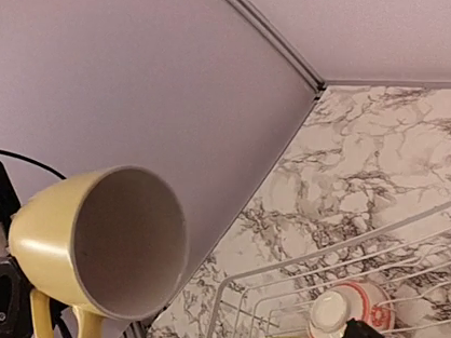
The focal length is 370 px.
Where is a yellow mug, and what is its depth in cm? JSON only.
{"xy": [98, 242], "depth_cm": 21.1}
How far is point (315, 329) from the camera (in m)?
0.373
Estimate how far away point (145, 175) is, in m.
0.188
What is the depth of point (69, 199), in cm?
16.5
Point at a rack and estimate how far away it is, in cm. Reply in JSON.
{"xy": [450, 264], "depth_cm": 34.6}
